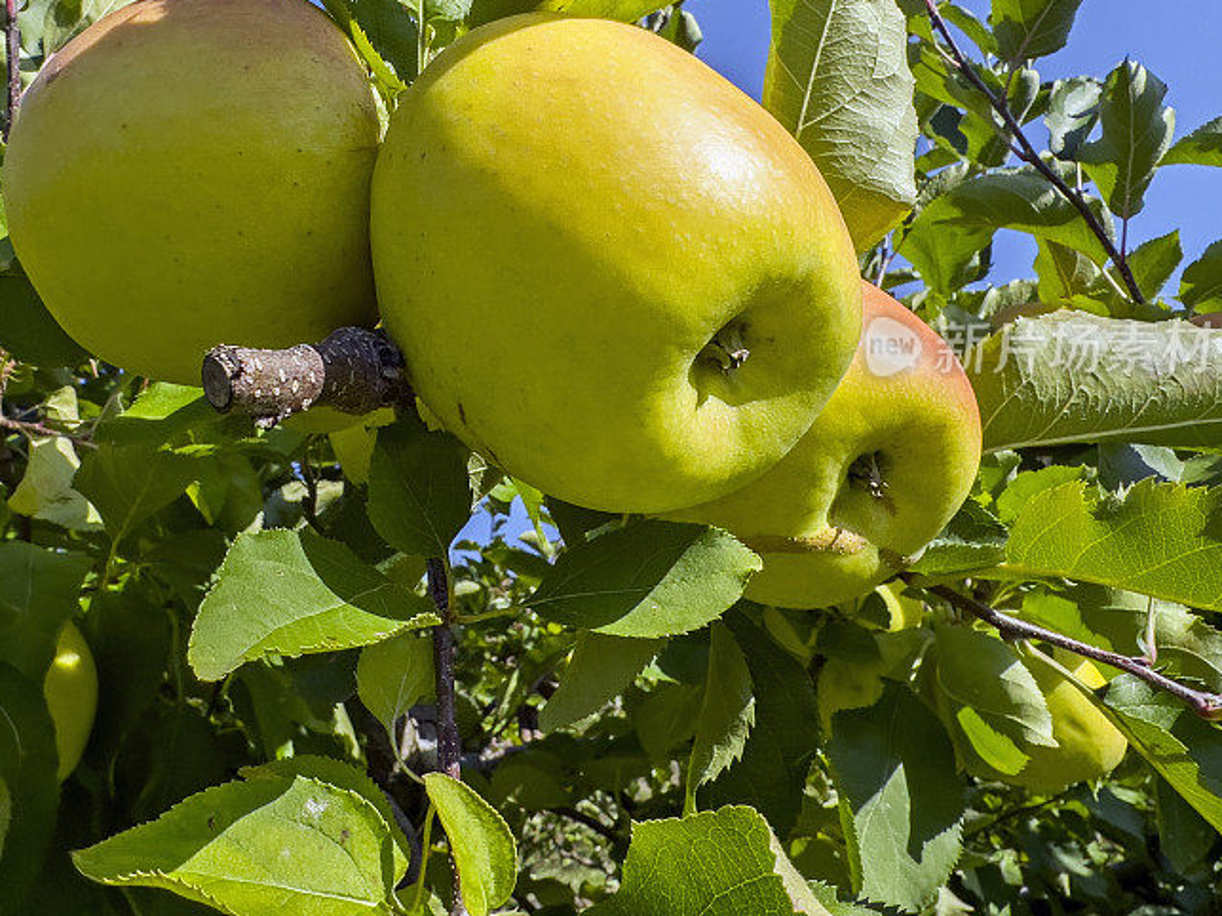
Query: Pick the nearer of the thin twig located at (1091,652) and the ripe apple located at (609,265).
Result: ripe apple
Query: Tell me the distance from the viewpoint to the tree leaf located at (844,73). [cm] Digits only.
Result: 28.5
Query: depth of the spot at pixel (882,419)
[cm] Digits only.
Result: 26.9
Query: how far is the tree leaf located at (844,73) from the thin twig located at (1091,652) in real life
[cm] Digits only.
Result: 13.6
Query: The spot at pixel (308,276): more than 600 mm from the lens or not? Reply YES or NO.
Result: NO
